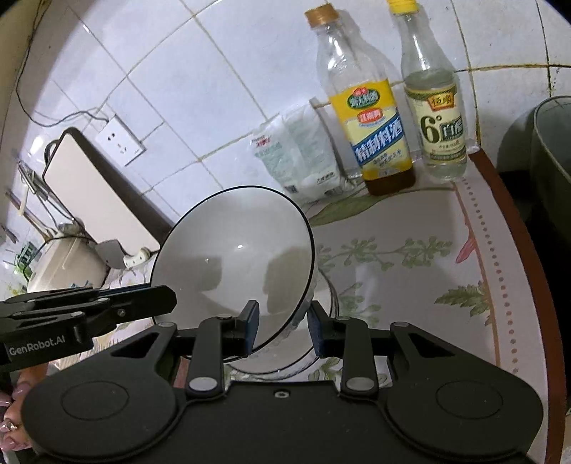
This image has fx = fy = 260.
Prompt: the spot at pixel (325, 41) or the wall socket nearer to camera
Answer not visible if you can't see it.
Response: Pretty sure it's the spot at pixel (325, 41).

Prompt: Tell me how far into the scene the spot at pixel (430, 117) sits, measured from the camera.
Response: Depth: 248 millimeters.

